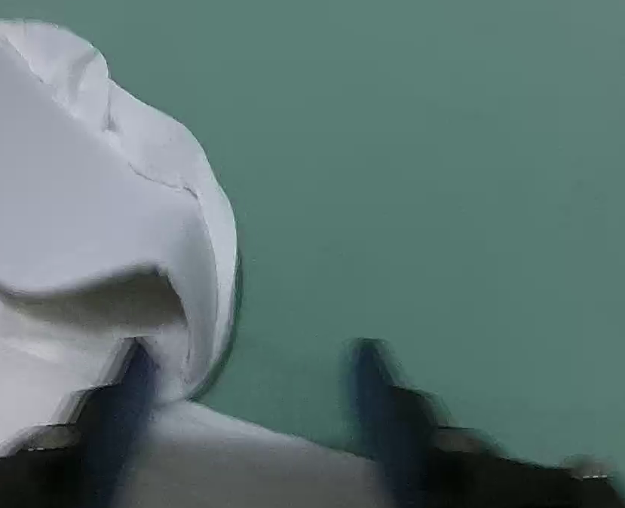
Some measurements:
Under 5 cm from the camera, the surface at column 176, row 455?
no
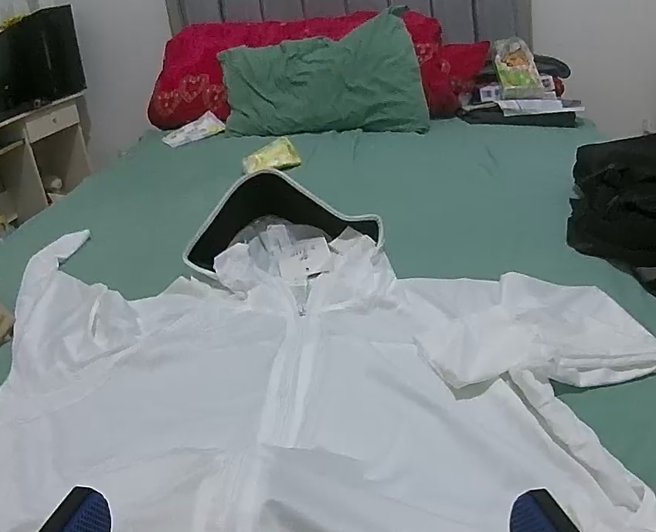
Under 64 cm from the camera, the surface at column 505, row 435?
yes
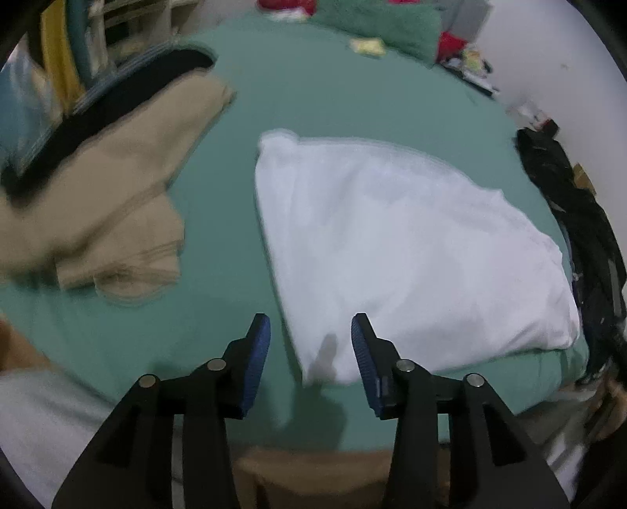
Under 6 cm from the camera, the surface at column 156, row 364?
no
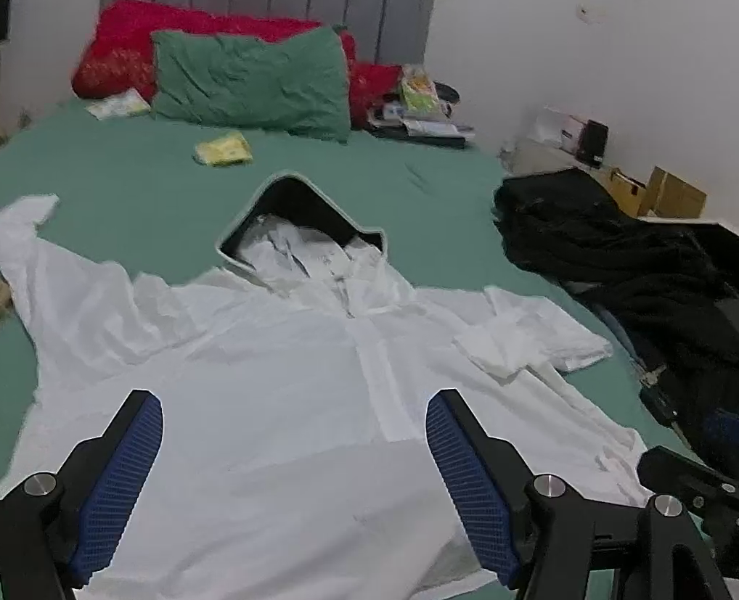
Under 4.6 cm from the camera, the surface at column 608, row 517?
no
